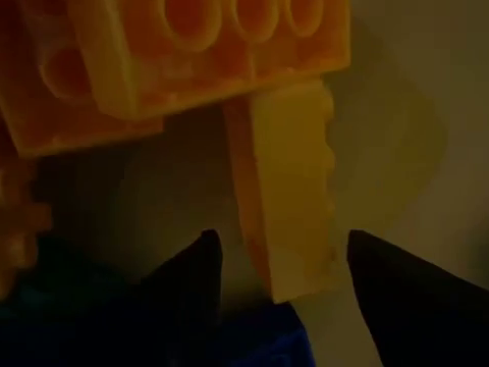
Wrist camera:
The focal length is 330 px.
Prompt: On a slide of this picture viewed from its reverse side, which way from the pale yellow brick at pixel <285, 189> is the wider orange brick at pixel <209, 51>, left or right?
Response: Right

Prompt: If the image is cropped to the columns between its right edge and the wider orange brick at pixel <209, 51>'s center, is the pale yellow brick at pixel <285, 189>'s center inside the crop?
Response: Yes

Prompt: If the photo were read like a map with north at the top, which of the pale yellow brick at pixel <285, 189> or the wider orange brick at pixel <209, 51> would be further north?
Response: The wider orange brick

